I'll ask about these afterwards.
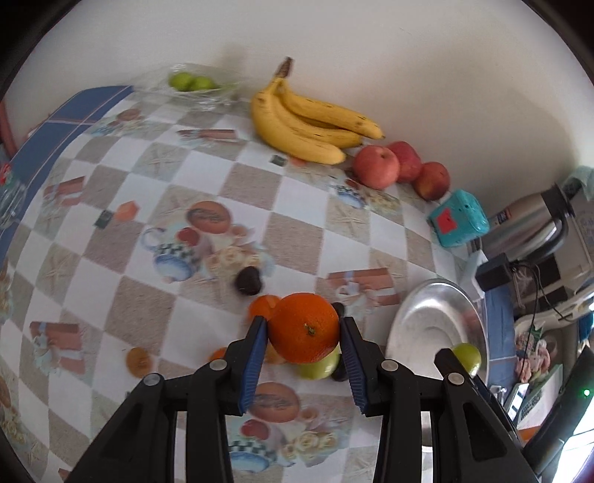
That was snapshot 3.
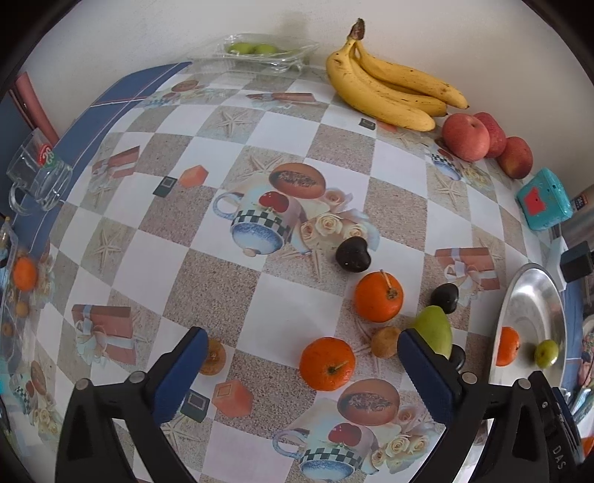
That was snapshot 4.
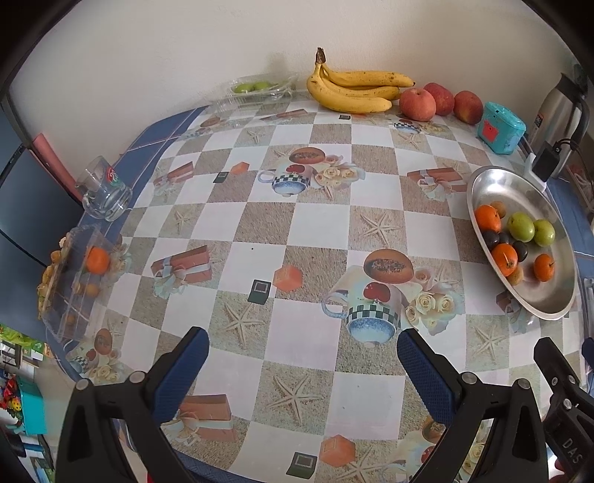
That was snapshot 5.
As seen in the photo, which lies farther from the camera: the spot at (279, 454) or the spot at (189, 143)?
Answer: My answer is the spot at (189, 143).
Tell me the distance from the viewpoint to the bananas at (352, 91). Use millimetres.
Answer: It's about 353 mm away.
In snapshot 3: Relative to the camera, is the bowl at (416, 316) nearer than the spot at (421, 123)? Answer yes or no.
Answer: yes
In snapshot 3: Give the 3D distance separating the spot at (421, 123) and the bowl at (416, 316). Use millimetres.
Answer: approx 365 mm
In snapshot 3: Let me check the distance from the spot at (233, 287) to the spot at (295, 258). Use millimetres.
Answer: Estimated: 73 mm.
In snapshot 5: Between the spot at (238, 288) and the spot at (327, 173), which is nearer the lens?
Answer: That would be the spot at (238, 288).
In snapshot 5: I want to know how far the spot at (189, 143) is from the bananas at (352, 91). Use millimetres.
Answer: Close to 346 mm.
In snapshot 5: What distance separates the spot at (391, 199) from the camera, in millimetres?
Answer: I'd say 260 mm.
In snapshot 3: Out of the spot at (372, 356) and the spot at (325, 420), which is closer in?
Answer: Pretty sure it's the spot at (372, 356).
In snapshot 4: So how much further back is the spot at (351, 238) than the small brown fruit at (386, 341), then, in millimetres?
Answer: The spot at (351, 238) is farther by 25 mm.
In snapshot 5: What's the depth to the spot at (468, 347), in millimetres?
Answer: The spot at (468, 347) sits about 172 mm away.
